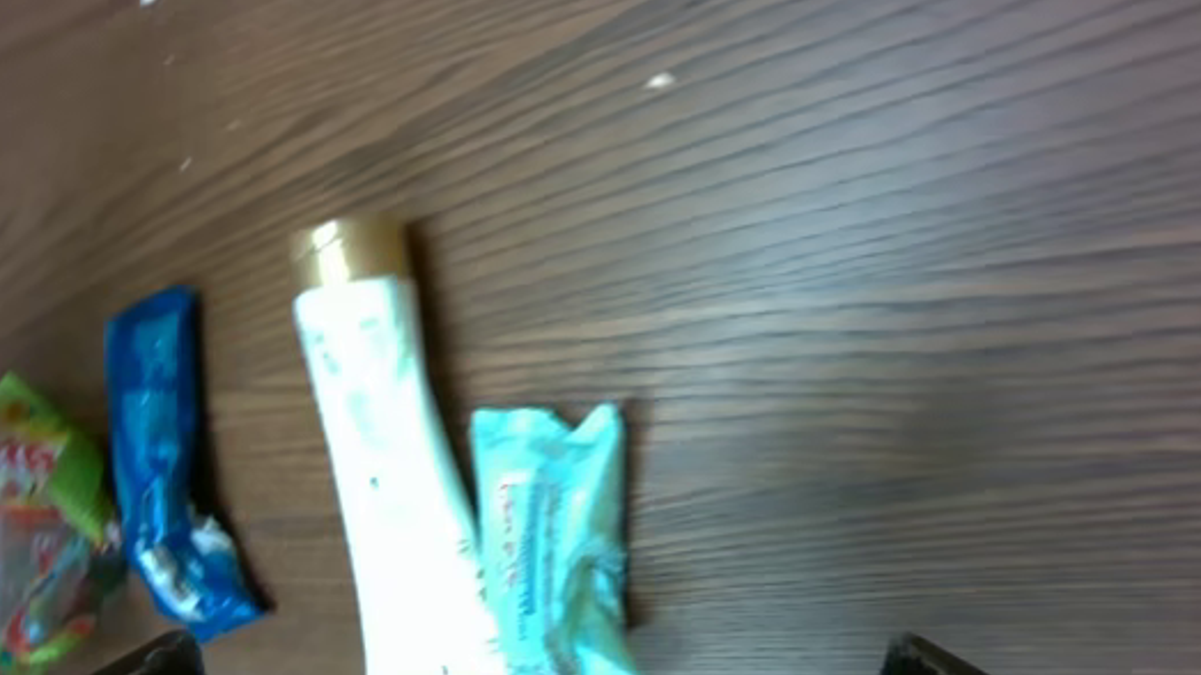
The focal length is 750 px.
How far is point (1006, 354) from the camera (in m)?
0.26
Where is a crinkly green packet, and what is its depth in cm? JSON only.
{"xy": [552, 469], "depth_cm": 29.3}
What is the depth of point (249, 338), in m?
0.38
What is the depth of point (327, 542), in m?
0.37
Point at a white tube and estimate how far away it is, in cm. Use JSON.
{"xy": [430, 632], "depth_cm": 33.7}
